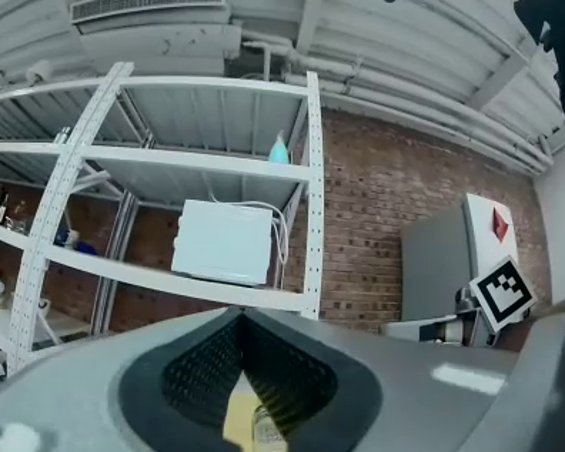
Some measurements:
Q1. What's the depth of point (286, 34) in this frame? (Unit: m) Digits only.
A1. 1.35

Q2. How far from the camera would you say point (343, 218) is? (Unit: m) Digits only.
A2. 1.47

Q3. Nearer to camera: point (174, 314), or point (149, 74)?
A3. point (174, 314)

Q4. Taking 0.5 m as the threshold, is point (140, 243) beyond it from the camera? Answer yes or no.
A4. Yes.

Q5. Find the depth of point (381, 248). (Unit: m) Digits only.
A5. 1.48

Q6. Depth estimate for point (209, 263), please. (Unit: m) Digits only.
A6. 0.62

